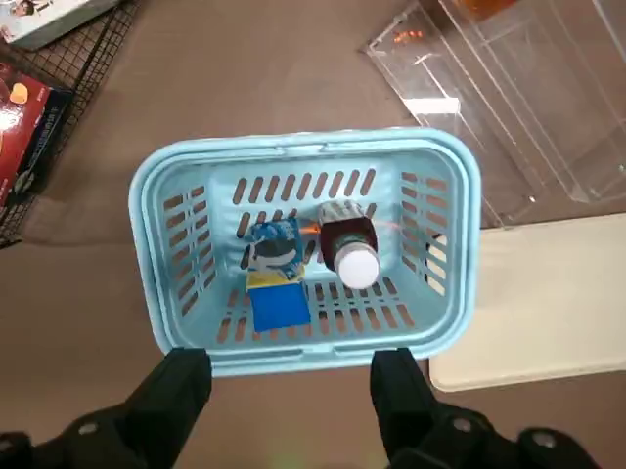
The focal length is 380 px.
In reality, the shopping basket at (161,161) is 32 cm wide.
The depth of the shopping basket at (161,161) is 33 cm.
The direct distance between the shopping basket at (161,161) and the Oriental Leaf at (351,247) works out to 18 cm.
